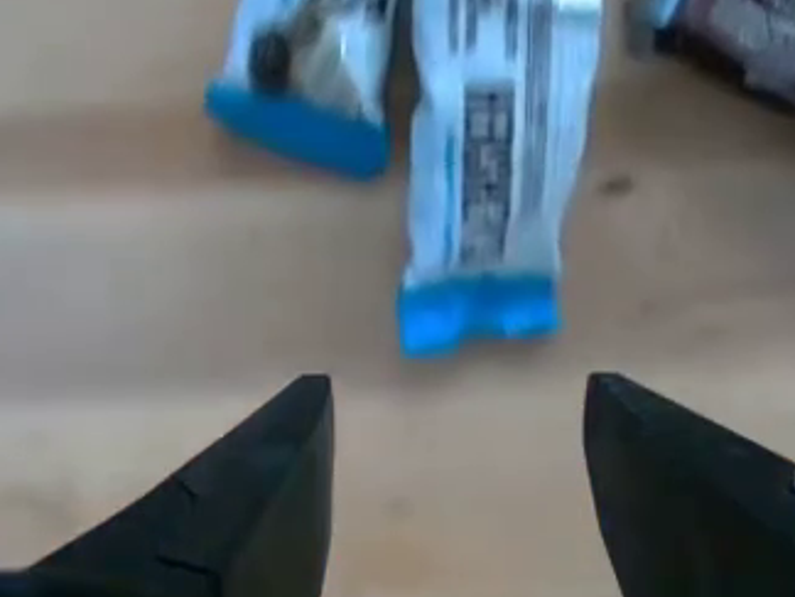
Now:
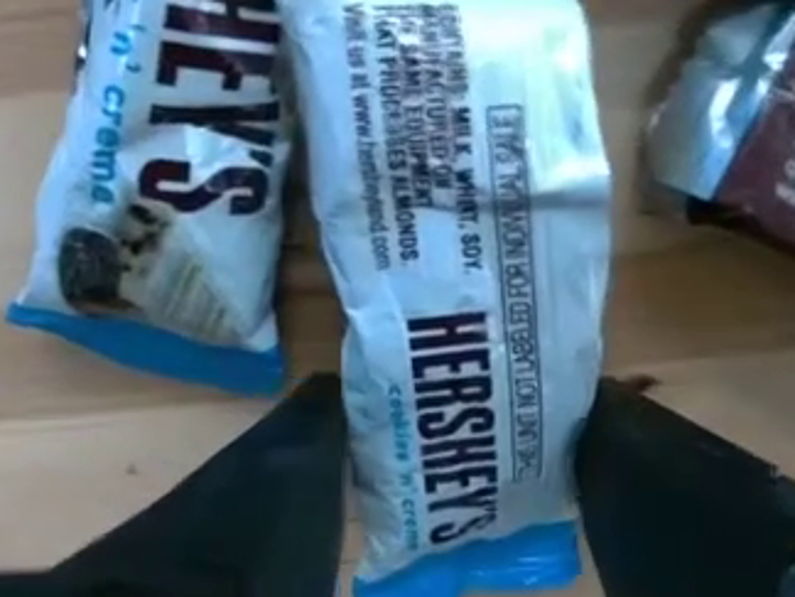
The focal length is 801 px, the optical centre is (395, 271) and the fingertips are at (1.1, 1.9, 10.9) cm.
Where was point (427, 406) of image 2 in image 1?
[470, 155]
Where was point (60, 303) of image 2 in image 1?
[246, 83]
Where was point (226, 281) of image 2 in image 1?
[357, 70]
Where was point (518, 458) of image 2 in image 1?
[525, 204]
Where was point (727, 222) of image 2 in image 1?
[679, 48]
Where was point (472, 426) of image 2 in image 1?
[497, 173]
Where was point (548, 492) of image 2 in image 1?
[542, 241]
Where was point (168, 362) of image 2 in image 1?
[306, 138]
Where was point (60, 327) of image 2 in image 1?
[241, 106]
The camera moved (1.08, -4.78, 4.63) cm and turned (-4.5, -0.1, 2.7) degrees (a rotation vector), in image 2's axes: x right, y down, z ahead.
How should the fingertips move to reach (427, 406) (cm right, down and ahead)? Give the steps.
In image 1: (470, 155)
Lens distortion: small
Corrected for the turn = (470, 155) rotated by (4.5, 0.1, -2.7) degrees = (465, 86)
Parallax in y = 86 - 406 = -320 px
Pixels from centre = 86 - 271 = -185 px
Depth = (focal length × move down - pixels from centre × move ahead) / parallax = (801 × (-4.78) - (-185) × 4.63) / (-320) = (-3828.78 - (-856.55)) / (-320) = -2972.23 / (-320) = 9.3 cm
Right of the camera = (x - centre x) × depth / focal length = (427 - 395) × 9.3 / 801 = 0.4 cm
Down from the camera = (y - centre y) × depth / focal length = (406 - 271) × 9.3 / 801 = 1.6 cm
Offset = (right, down, depth) - fingertips = (0.4, 1.6, 9.3) - (1.1, 1.9, 10.9) = (-0.7, -0.3, -1.6) cm
Between the fingers? yes
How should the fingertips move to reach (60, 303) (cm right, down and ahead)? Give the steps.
In image 1: (246, 83)
Lens distortion: small
Corrected for the turn = (246, 83) rotated by (4.5, 0.1, -2.7) degrees = (234, 23)
Parallax in y = 23 - 303 = -280 px
Pixels from centre = 23 - 271 = -248 px
Depth = (focal length × move down - pixels from centre × move ahead) / parallax = (801 × (-4.78) - (-248) × 4.63) / (-280) = (-3828.78 - (-1148.24)) / (-280) = -2680.54 / (-280) = 9.6 cm
Right of the camera = (x - centre x) × depth / focal length = (60 - 395) × 9.6 / 801 = -4.0 cm
Down from the camera = (y - centre y) × depth / focal length = (303 - 271) × 9.6 / 801 = 0.4 cm
Offset = (right, down, depth) - fingertips = (-4.0, 0.4, 9.6) - (1.1, 1.9, 10.9) = (-5.1, -1.5, -1.3) cm
Between the fingers? no
